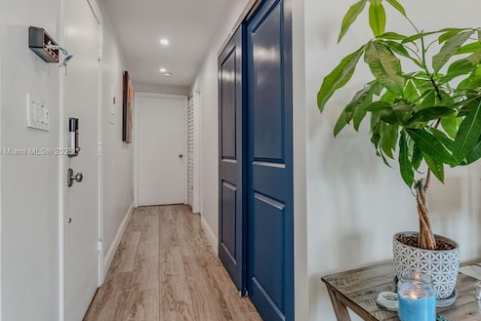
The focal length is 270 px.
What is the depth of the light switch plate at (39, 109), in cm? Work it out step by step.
Edge pixels: (30, 94), (30, 128)
Actual size ≈ 13.9 cm
Size in pixels = 128 − 94 = 34 px
Depth = focal length × actual size / size in pixels = 270 × 13.9 / 34 = 110.4 cm
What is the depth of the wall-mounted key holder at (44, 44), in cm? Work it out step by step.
Edge pixels: (28, 30), (58, 59)
Actual size ≈ 16.6 cm
Size in pixels = √((58 − 28)² + (59 − 30)²) = 42 px
Depth = focal length × actual size / size in pixels = 270 × 16.6 / 42 = 106.7 cm
